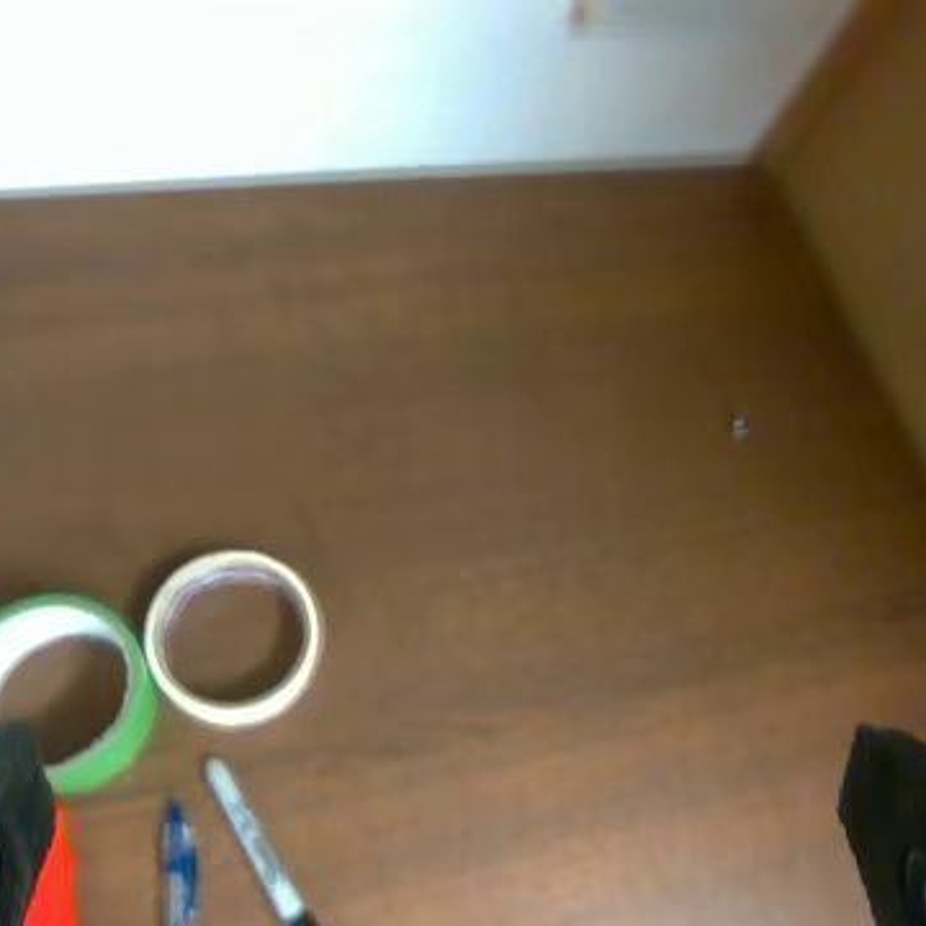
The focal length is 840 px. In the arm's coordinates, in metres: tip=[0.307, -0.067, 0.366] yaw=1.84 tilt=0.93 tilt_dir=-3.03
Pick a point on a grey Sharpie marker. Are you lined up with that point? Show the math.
Grey Sharpie marker: pixel (245, 824)
Going straight down, the gripper lands at: (305, 871)
Offset right in the image ~ -0.033 m
Offset up in the image ~ 0.020 m
Image right, in the arm's axes = (cos(yaw), sin(yaw)) = (cos(1.84), sin(1.84)) = (-0.266, 0.964)
Image up, in the arm's axes = (-sin(yaw), cos(yaw)) = (-0.964, -0.266)
Move = offset right * image right + offset up * image up = -0.033 * (-0.266, 0.964) + 0.020 * (-0.964, -0.266) = (-0.011, -0.037) m
New position = tip + move = (0.307, -0.067) + (-0.011, -0.037) = (0.296, -0.104) m
Distance to move = sqrt((-0.011)**2 + (-0.037)**2) = 0.039 m
Lined up (within 0.02 m)? 0.039 >= 0.02, so no
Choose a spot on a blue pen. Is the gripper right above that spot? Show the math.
Blue pen: pixel (178, 832)
Going straight down, the gripper lands at: (305, 871)
Offset right in the image ~ -0.065 m
Offset up in the image ~ 0.017 m
Image right, in the arm's axes = (cos(yaw), sin(yaw)) = (cos(1.84), sin(1.84)) = (-0.266, 0.964)
Image up, in the arm's axes = (-sin(yaw), cos(yaw)) = (-0.964, -0.266)
Move = offset right * image right + offset up * image up = -0.065 * (-0.266, 0.964) + 0.017 * (-0.964, -0.266) = (0.001, -0.067) m
New position = tip + move = (0.307, -0.067) + (0.001, -0.067) = (0.308, -0.134) m
Distance to move = sqrt(0.001**2 + (-0.067)**2) = 0.067 m
Lined up (within 0.02 m)? 0.067 >= 0.02, so no
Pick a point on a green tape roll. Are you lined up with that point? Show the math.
Green tape roll: pixel (45, 618)
Going straight down, the gripper lands at: (305, 871)
Offset right in the image ~ -0.140 m
Offset up in the image ~ 0.109 m
Image right, in the arm's axes = (cos(yaw), sin(yaw)) = (cos(1.84), sin(1.84)) = (-0.266, 0.964)
Image up, in the arm's axes = (-sin(yaw), cos(yaw)) = (-0.964, -0.266)
Move = offset right * image right + offset up * image up = -0.140 * (-0.266, 0.964) + 0.109 * (-0.964, -0.266) = (-0.068, -0.164) m
New position = tip + move = (0.307, -0.067) + (-0.068, -0.164) = (0.239, -0.231) m
Distance to move = sqrt((-0.068)**2 + (-0.164)**2) = 0.178 m
Lined up (within 0.02 m)? 0.178 >= 0.02, so no
